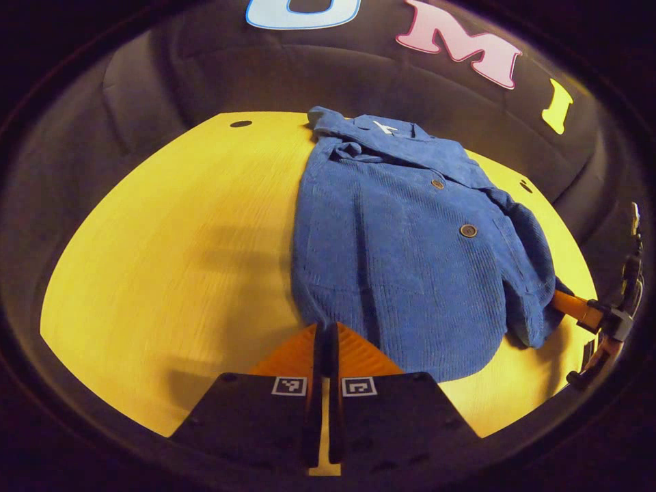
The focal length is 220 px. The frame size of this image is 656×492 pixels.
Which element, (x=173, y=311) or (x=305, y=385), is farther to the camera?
(x=173, y=311)

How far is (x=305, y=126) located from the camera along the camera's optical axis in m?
0.416

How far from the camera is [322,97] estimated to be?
43.7 cm

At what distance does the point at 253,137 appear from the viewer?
367mm

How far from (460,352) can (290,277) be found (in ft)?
0.524

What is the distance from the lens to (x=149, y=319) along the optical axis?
13.4 cm

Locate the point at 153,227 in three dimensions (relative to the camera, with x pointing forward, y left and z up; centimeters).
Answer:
(20.1, 21.1, 2.8)

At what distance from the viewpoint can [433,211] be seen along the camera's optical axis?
0.241 meters

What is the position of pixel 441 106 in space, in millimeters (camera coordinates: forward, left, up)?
(409, -302, 427)

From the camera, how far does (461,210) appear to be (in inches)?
9.56

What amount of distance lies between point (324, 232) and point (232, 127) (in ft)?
1.380

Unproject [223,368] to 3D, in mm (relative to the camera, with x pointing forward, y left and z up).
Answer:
(122, 77, -101)

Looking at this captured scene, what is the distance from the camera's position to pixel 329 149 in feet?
0.988

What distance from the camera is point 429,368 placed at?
0.124m

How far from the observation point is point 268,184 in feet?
0.861

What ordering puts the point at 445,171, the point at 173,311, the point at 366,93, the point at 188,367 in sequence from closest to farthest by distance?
the point at 188,367 → the point at 173,311 → the point at 445,171 → the point at 366,93

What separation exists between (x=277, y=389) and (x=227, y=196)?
24.6 centimetres

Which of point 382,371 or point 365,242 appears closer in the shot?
point 382,371

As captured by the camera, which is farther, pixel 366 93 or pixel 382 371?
pixel 366 93

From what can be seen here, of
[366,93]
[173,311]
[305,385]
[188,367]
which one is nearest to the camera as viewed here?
[305,385]

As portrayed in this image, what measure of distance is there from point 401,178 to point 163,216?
12.58 inches

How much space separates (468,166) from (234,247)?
0.435 metres

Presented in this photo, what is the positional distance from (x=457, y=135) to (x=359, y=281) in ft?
1.906
